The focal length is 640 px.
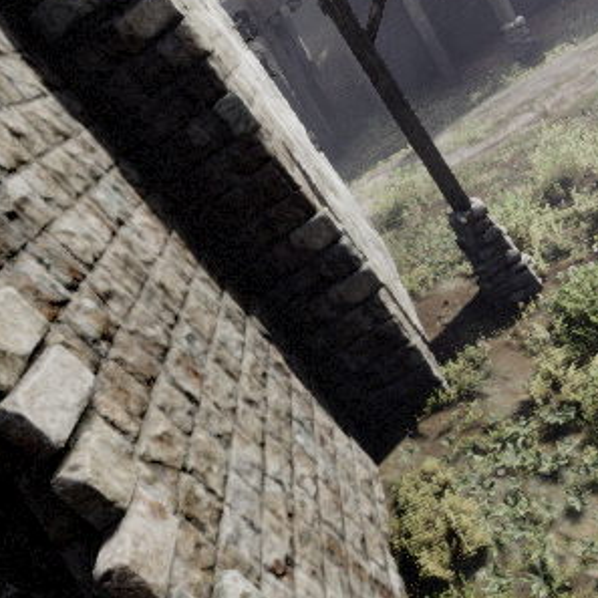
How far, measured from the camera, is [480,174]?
1431 cm

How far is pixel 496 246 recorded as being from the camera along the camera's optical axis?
949cm

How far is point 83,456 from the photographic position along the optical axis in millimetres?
3458

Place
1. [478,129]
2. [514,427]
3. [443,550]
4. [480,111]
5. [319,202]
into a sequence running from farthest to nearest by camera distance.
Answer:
[480,111], [478,129], [319,202], [514,427], [443,550]

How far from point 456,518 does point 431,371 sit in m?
2.26

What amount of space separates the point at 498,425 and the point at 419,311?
142 inches

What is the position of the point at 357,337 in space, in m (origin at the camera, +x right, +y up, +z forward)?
(0.80, -0.51, 8.35)

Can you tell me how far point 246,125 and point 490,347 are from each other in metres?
4.69

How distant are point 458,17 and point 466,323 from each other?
1733 cm

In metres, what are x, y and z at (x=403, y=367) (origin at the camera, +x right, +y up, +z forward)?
(1.44, -0.94, 8.54)

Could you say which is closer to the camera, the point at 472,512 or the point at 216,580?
the point at 216,580

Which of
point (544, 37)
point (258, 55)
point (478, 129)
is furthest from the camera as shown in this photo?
point (544, 37)

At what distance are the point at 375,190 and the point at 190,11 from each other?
8590 millimetres

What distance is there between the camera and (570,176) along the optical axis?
11.6 m

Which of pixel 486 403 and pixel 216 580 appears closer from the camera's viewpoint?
pixel 216 580

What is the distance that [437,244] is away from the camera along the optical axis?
484 inches

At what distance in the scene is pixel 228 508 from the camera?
180 inches

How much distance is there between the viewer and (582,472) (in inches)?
256

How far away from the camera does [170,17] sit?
22.4 ft

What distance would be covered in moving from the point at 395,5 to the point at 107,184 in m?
20.2

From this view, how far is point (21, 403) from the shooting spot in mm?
3315

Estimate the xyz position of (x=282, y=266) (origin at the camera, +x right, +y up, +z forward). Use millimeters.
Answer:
(-154, 377, 7957)

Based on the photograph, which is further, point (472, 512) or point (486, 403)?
point (486, 403)
